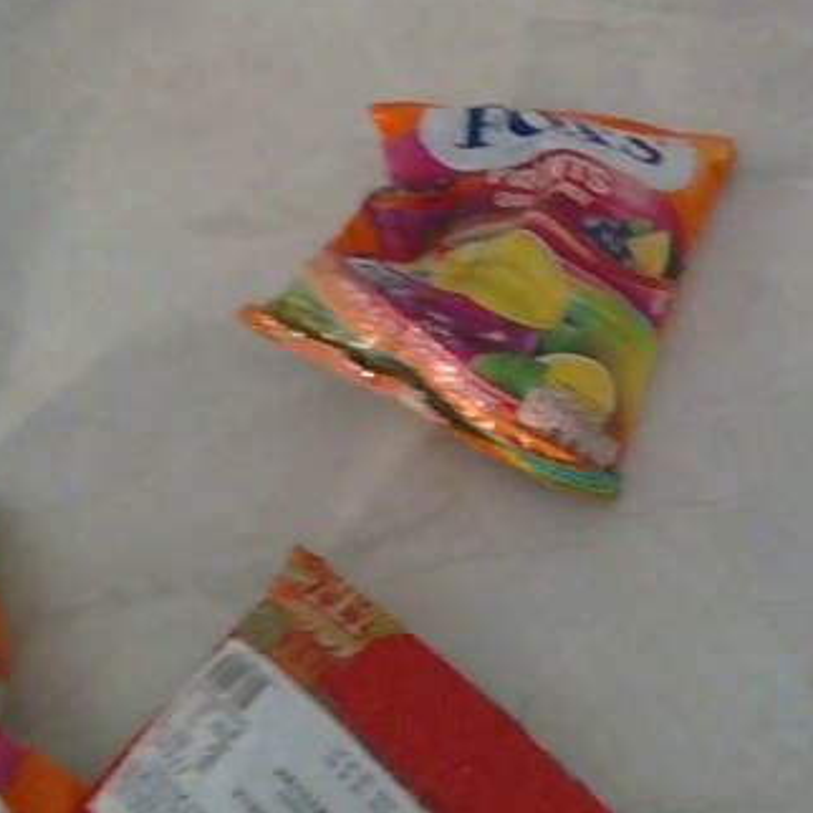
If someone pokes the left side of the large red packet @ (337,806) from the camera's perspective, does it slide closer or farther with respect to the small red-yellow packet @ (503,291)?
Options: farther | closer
closer

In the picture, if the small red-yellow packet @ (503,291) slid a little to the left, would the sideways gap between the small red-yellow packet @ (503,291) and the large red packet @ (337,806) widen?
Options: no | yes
no

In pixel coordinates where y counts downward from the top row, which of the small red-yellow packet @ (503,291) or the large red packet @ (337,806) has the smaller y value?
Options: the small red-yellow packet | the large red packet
the small red-yellow packet

